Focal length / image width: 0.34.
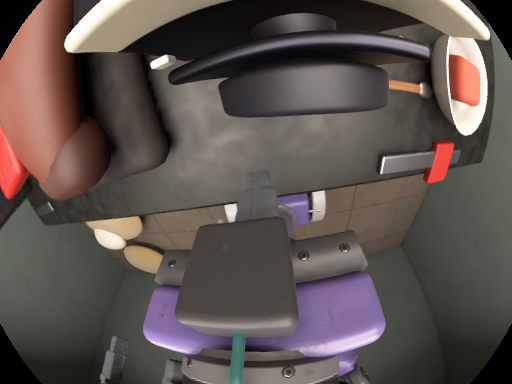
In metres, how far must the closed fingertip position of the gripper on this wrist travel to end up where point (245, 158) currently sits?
0.115

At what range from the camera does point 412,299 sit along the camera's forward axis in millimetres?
1108

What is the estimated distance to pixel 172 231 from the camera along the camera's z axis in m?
1.549

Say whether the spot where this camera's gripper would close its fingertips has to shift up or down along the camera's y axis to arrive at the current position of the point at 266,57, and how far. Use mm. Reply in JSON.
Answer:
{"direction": "up", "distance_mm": 42}

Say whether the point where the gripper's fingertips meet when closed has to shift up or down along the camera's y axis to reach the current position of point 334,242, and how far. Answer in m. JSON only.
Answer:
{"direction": "down", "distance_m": 0.028}

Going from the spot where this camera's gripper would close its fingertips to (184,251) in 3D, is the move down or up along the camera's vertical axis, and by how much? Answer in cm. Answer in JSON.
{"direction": "down", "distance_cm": 3.6}

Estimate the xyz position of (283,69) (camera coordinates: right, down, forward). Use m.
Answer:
(0.010, -0.043, 0.050)

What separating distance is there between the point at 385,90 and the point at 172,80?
95 millimetres

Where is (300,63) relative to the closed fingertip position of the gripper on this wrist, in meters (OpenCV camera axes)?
(0.012, -0.038, -0.111)

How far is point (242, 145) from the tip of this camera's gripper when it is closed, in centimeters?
11.4

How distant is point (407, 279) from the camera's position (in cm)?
132.5

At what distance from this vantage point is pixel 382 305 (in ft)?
4.043

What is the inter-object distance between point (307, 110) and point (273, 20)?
0.054 m

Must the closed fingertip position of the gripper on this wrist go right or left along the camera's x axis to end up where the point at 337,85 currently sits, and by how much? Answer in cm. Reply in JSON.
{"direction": "right", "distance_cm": 2.5}

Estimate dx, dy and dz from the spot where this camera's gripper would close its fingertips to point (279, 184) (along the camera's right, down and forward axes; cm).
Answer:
(3.6, -0.6, 13.1)

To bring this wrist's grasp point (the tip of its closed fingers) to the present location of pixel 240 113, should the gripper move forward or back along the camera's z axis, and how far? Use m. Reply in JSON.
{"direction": "back", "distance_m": 0.086}

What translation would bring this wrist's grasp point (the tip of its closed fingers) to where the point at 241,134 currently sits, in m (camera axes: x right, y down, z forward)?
(-0.025, -0.076, 0.082)

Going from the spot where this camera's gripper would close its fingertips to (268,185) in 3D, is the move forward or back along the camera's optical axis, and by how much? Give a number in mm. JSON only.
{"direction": "back", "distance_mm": 28}

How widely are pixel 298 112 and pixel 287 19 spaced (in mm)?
52

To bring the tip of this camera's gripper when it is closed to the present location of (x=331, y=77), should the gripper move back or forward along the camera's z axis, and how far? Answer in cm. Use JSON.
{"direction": "back", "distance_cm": 11.1}
